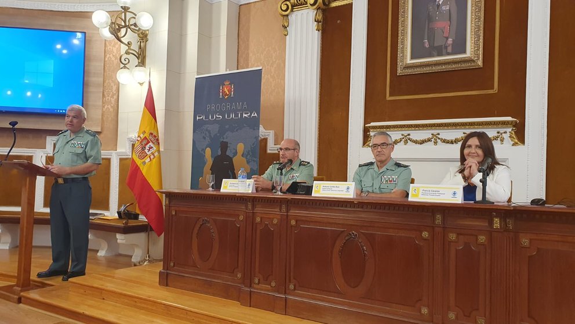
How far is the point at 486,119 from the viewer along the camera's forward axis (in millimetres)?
3711

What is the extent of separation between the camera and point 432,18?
13.2 ft

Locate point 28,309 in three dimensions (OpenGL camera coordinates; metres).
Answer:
(-1.90, -1.08, -3.33)

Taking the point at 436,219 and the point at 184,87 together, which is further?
the point at 184,87

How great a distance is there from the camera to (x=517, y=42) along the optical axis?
366cm

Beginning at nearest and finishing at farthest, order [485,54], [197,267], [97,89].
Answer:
1. [197,267]
2. [485,54]
3. [97,89]

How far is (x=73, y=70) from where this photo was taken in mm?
5367

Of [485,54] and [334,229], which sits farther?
[485,54]

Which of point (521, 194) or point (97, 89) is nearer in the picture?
point (521, 194)

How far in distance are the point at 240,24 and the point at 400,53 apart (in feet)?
6.45

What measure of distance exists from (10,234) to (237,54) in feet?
10.8

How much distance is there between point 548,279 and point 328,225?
110cm

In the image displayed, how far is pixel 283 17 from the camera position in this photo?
4859mm

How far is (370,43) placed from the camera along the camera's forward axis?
4.36 meters

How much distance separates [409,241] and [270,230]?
0.87m

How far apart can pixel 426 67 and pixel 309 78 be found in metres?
1.17

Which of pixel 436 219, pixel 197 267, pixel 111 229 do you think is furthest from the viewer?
pixel 111 229

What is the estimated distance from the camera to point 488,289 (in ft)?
6.89

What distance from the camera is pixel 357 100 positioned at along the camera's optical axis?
438cm

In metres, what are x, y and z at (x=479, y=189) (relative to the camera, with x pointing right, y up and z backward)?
(1.10, -0.16, -2.62)

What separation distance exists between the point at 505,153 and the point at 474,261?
1832mm

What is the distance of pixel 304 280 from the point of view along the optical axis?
104 inches

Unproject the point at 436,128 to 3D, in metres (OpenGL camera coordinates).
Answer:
(1.29, 0.29, -3.93)
